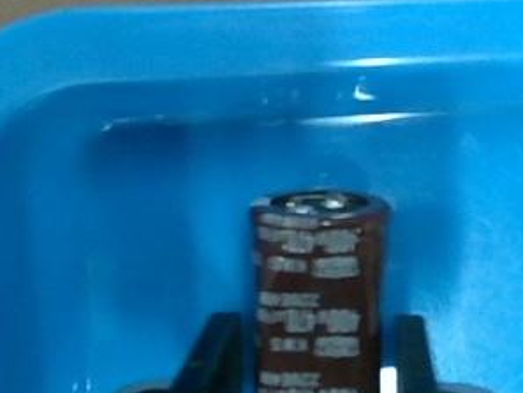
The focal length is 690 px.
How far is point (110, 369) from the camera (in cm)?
15.5
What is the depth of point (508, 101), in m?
0.16
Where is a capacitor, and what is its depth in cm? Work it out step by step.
Position in the image: (317, 348)
Edge pixels: (254, 352), (379, 352)
Apparent size = 379 - 254 = 125 px
Actual size ≈ 2.4 cm
Depth = focal length · actual size / apparent size = 690 · 2.4 / 125 = 13.2 cm
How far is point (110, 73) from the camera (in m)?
0.12
